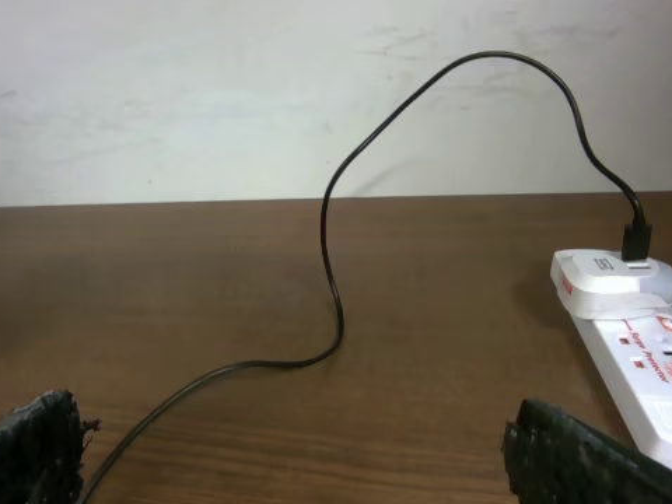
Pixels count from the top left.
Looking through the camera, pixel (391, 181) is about 61.8cm away.
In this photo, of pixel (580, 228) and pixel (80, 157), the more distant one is pixel (80, 157).
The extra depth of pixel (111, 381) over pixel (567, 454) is 26.6cm.
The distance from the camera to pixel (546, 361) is 34.7cm.
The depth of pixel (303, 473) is 27.2cm.
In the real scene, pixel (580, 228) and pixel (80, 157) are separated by 66.4cm, point to point.
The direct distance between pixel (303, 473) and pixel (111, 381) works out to 17.6cm.
